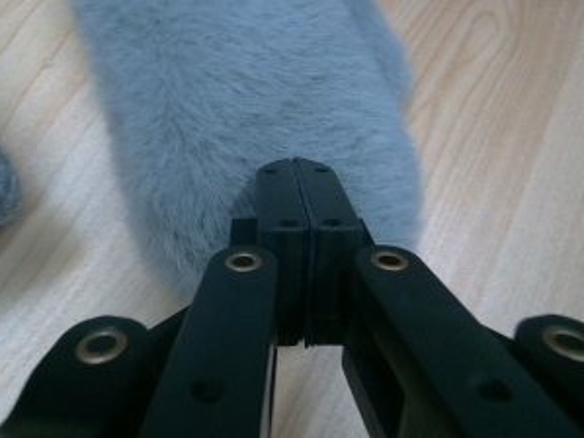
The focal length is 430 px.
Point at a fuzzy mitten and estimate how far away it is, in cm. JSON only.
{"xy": [247, 59], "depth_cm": 12.5}
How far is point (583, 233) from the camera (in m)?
0.13
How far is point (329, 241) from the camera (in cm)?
8.0
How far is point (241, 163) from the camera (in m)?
0.11
